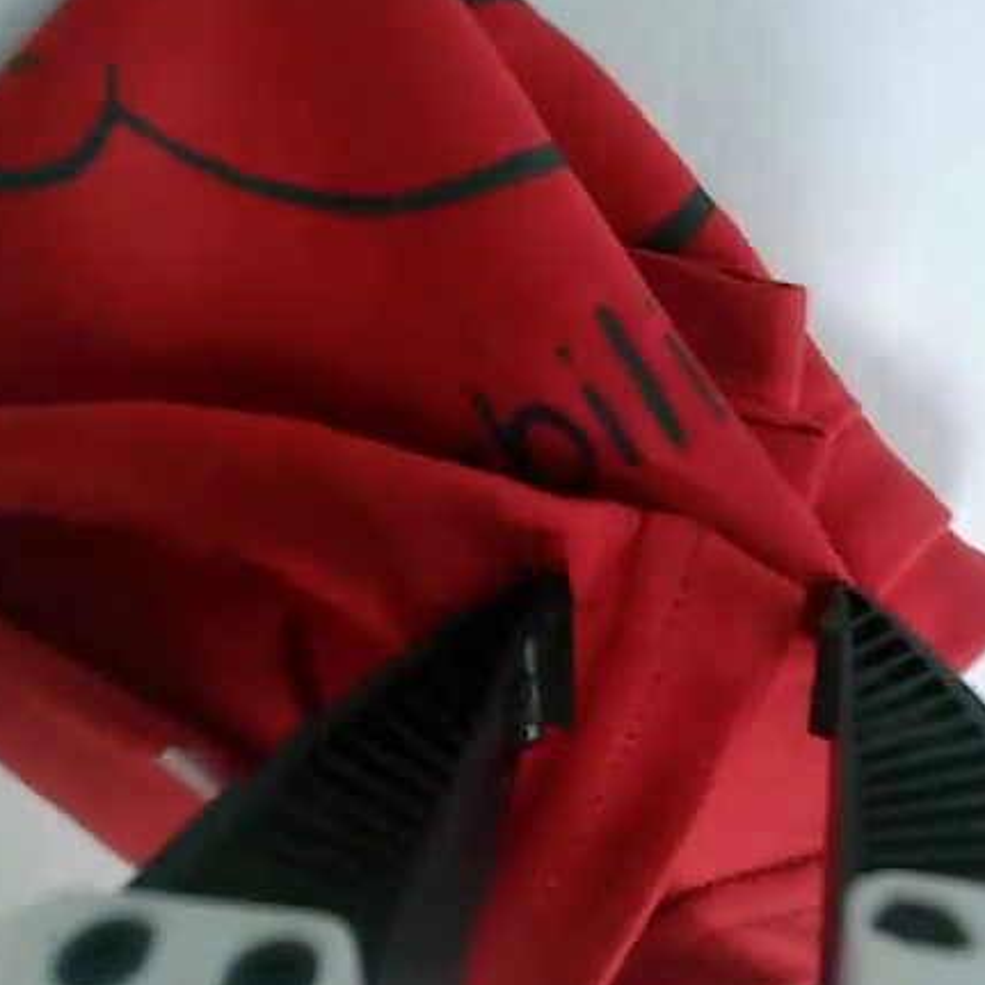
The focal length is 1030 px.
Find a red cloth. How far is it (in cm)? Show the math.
Location: (309, 307)
Edges: (119, 849), (709, 202)
Size in the image = √((709 − 119)² + (849 − 202)²) = 876 px
Actual size ≈ 12.0 cm
Depth = focal length × actual size ÷ size in the image = 1030 × 12.0 ÷ 876 = 14.1 cm
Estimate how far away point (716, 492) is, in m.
0.13
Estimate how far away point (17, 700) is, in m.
0.14
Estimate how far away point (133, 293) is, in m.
0.13
